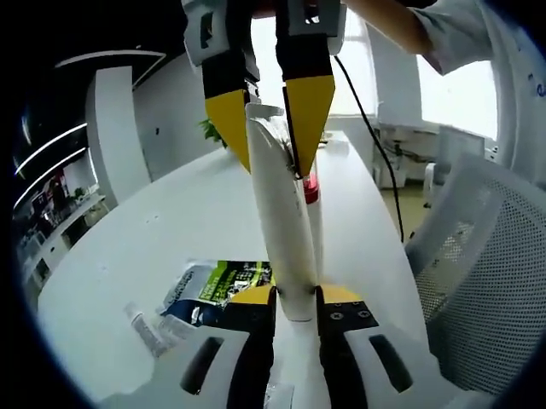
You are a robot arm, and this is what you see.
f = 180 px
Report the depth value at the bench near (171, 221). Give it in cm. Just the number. 38.7
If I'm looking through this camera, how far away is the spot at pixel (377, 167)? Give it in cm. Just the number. 198.8
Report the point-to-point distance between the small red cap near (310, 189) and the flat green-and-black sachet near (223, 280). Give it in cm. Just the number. 17.1
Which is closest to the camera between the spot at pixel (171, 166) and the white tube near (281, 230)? white tube near (281, 230)
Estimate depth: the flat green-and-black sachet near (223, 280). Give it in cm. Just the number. 21.4
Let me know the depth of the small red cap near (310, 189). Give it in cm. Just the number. 13.3
